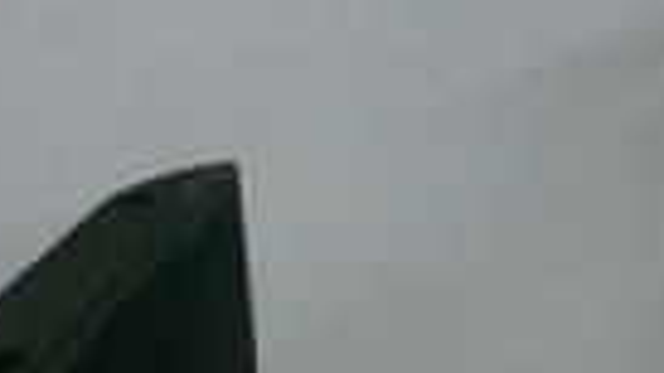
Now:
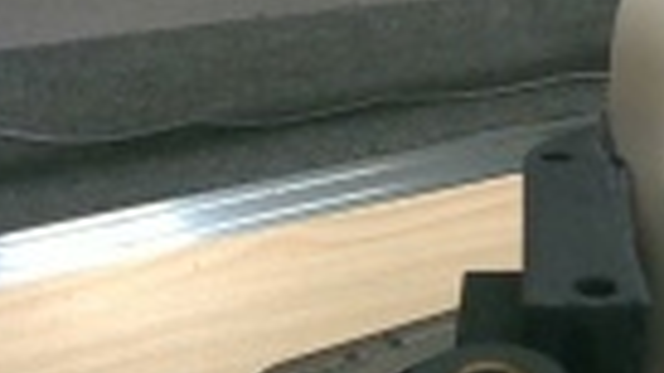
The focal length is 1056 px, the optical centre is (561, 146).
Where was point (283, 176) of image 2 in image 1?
hidden
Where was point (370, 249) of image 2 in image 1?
out of view
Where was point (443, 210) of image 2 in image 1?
out of view
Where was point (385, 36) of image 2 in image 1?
out of view
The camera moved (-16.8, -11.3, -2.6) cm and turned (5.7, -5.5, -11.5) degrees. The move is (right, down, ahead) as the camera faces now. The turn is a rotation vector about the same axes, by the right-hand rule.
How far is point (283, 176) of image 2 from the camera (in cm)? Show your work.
Match in image 1: hidden, so can't triangulate
Depth ≈ 141.3 cm
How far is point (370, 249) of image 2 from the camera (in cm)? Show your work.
Match in image 1: out of view, so can't triangulate
Depth ≈ 44.2 cm
